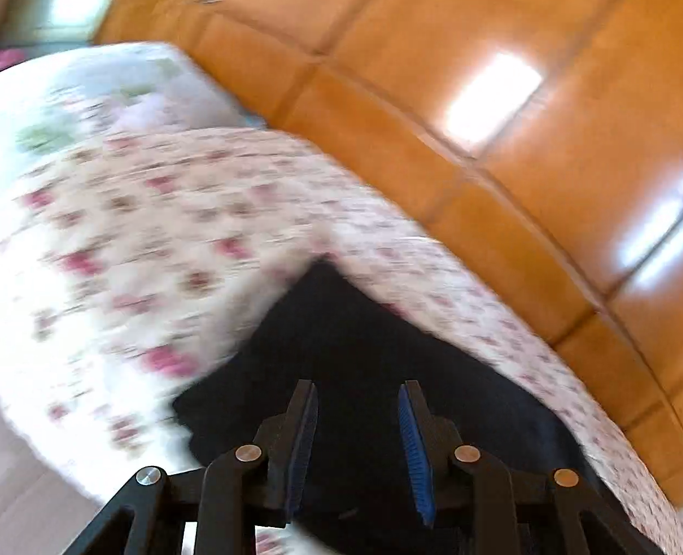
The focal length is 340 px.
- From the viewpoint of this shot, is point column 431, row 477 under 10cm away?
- Yes.
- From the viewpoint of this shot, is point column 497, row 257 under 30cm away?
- No.
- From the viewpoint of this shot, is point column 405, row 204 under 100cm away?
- Yes.
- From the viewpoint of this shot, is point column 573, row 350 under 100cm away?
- Yes.
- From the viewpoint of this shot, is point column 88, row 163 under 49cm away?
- Yes.
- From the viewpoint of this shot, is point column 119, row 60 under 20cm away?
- No.
